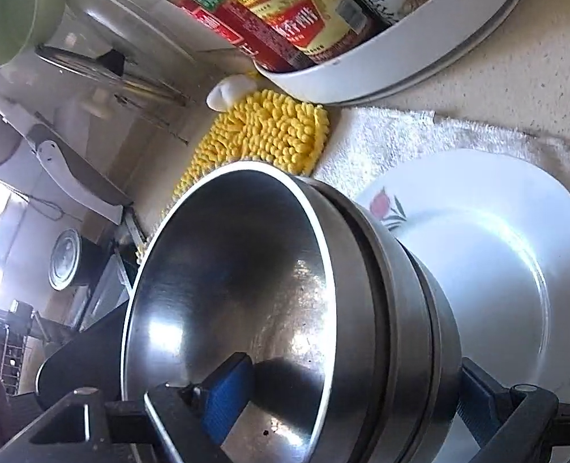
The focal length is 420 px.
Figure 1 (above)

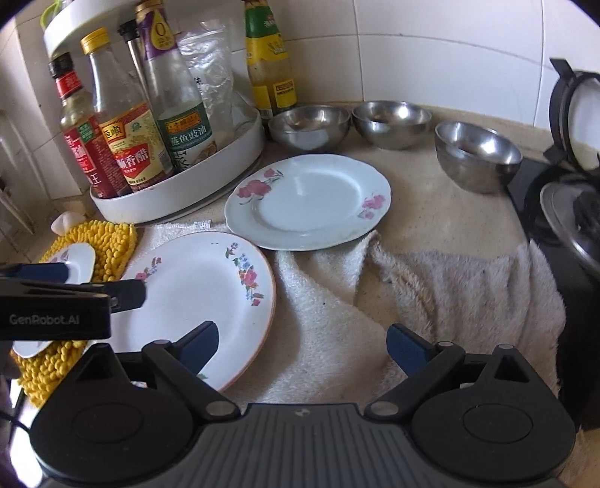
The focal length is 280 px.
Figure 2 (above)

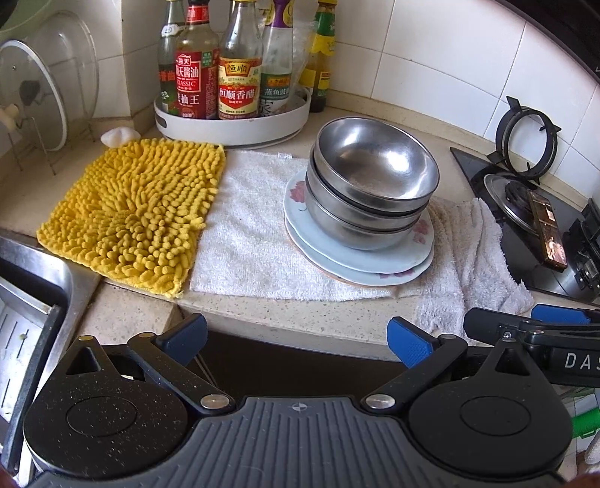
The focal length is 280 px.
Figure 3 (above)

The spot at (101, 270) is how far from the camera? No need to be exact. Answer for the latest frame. 26 cm
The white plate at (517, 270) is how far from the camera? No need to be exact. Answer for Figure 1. 16 cm
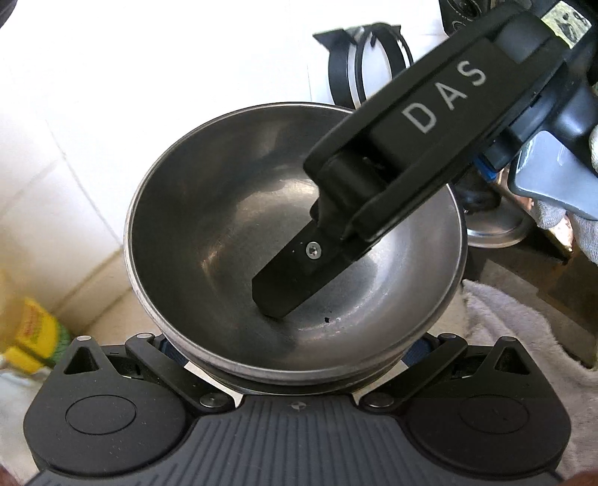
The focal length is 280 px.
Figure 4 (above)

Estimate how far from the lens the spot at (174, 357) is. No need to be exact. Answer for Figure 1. 16 cm
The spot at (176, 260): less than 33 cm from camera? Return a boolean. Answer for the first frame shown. True
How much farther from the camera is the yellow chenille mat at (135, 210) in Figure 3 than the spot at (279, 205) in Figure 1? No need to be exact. 19 cm
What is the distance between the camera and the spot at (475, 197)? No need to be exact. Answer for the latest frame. 26 cm
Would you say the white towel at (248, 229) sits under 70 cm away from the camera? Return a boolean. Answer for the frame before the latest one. True
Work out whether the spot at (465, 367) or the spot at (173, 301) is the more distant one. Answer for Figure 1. The spot at (173, 301)
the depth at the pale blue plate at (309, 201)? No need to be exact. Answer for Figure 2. 29 cm
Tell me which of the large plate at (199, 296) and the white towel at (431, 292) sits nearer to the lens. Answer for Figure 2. The white towel
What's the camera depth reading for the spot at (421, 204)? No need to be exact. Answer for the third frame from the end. 28 cm
